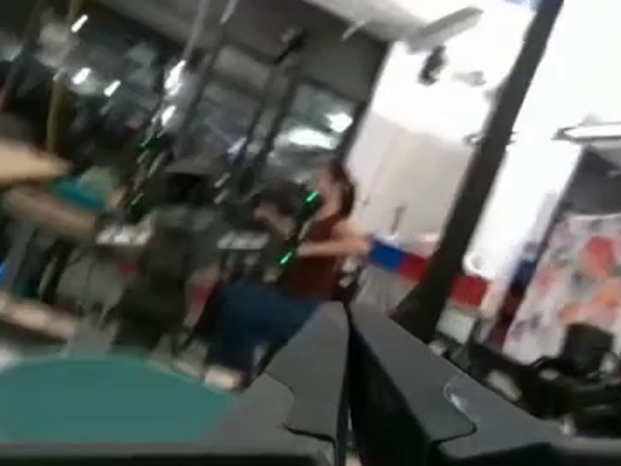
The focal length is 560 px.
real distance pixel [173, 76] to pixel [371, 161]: 1.5 meters
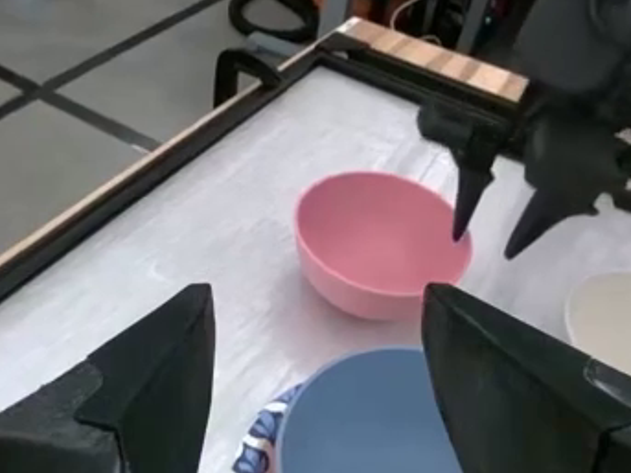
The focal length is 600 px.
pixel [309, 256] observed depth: 0.5 meters
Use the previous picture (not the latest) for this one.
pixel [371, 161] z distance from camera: 4.1 meters
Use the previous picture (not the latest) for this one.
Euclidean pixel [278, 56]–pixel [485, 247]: 2.0 meters
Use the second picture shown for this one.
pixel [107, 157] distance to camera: 2.2 meters
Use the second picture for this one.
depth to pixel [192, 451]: 0.1 meters
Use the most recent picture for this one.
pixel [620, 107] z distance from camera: 0.4 meters
